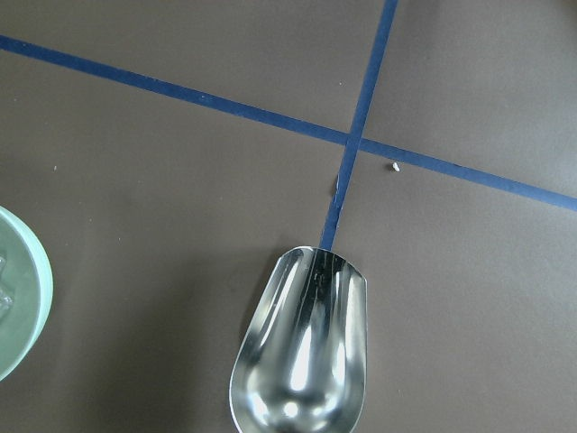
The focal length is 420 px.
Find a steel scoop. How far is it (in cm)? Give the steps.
Location: (299, 372)
Endpoints: (243, 339), (366, 339)
Apparent size = 366 - 243 = 123 px
True size ≈ 9.3 cm
Depth = focal length × true size / apparent size = 420 × 9.3 / 123 = 31.8 cm
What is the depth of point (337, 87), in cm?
32.8
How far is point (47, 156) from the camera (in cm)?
31.2
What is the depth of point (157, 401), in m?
0.323
